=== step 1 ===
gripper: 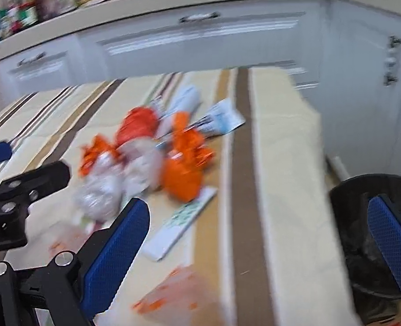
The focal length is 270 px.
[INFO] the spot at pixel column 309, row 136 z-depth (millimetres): 315
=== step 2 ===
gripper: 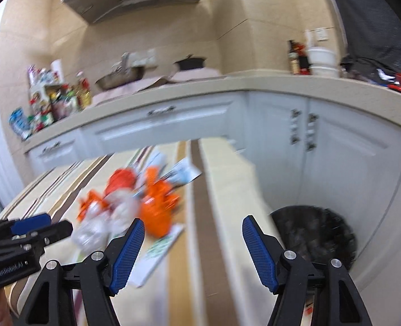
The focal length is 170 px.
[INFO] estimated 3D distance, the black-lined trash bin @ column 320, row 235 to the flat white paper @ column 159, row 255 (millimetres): 459
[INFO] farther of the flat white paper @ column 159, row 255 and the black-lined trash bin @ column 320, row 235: black-lined trash bin
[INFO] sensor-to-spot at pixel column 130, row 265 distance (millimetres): 77
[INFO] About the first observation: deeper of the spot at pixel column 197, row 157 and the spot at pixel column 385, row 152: spot at pixel column 385, row 152
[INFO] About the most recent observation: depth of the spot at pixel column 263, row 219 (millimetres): 196
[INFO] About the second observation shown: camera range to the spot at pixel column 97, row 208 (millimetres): 192
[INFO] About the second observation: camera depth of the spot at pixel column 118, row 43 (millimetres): 959
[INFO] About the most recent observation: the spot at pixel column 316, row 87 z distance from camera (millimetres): 354
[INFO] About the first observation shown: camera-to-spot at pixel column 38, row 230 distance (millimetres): 264
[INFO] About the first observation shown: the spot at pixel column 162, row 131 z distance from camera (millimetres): 333
